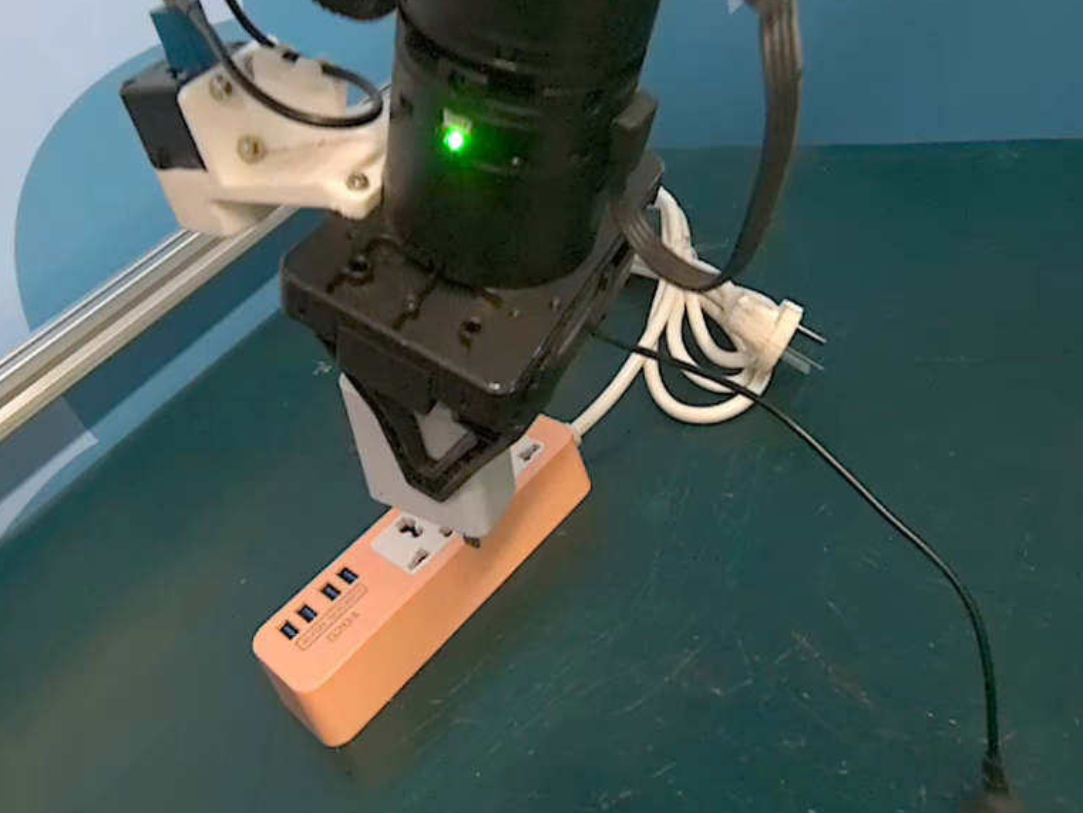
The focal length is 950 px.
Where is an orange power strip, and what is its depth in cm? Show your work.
Position in the image: (383, 608)
Endpoints: (378, 520), (471, 612)
Size in the image = sqrt((471 - 378)**2 + (612 - 520)**2) = 131 px
Physical size ~ 5.2 cm
Distance = focal length * physical size / size in the image = 950 * 5.2 / 131 = 37.7 cm
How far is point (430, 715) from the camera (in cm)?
35.3
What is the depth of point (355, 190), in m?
0.23
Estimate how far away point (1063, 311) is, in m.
0.43
